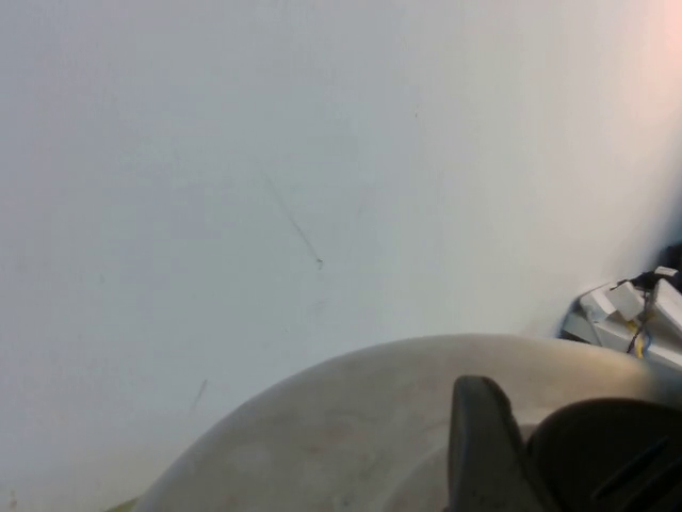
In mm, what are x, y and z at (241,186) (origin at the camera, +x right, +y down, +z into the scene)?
(-71, -58, 478)

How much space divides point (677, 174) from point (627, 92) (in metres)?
0.286

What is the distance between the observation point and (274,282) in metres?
0.548

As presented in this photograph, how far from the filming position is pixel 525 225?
75.4 centimetres

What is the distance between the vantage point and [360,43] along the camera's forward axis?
477 millimetres

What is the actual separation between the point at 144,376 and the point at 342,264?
0.197 metres

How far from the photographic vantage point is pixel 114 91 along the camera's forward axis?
1.267ft

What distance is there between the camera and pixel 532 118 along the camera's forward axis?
0.659 meters

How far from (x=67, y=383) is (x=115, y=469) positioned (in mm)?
110

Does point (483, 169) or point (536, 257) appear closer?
point (483, 169)

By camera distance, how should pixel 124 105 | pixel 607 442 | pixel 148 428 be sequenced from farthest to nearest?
1. pixel 148 428
2. pixel 124 105
3. pixel 607 442

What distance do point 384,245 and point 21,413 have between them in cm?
33.2

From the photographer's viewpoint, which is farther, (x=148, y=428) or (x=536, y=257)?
(x=536, y=257)

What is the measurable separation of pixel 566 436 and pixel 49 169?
0.348 meters

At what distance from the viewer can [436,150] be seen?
0.587 m

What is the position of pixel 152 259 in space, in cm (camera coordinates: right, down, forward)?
(-13.2, -0.4, 46.3)

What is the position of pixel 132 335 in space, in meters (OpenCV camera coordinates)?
(-0.152, 0.053, 0.480)

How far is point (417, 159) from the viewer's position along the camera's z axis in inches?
22.69

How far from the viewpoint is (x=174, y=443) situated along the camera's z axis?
561mm

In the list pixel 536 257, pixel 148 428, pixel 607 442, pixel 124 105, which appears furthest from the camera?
pixel 536 257

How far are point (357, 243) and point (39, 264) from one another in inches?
10.80

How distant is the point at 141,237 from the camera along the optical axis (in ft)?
1.465

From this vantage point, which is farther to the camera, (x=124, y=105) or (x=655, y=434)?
(x=124, y=105)
